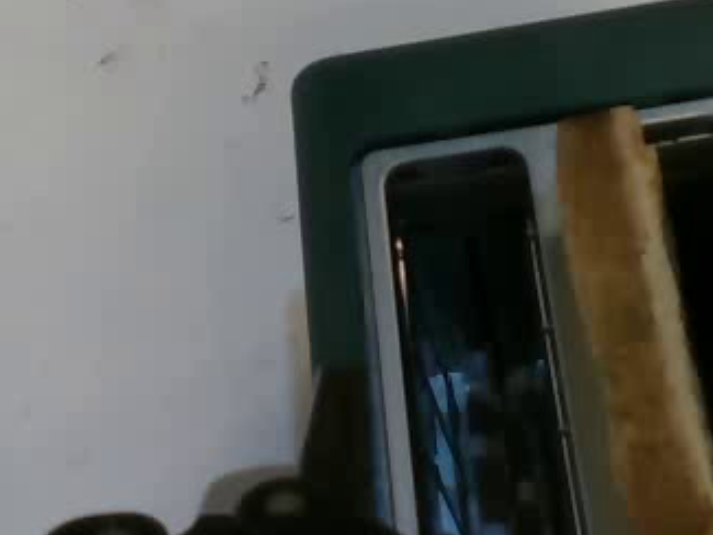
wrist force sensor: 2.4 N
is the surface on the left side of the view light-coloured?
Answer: Yes, it's a whitish surface.
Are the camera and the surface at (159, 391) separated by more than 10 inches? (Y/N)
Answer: Y
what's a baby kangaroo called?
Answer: a joey
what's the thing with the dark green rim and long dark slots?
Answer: a toaster
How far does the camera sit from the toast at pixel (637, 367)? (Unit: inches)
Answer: Around 9.3 inches.
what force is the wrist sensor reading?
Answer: The wrist sensor reads 2.4 N.
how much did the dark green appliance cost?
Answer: can't tell from the photo
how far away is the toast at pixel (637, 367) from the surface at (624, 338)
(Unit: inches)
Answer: About 0.2 inches, straight-line.
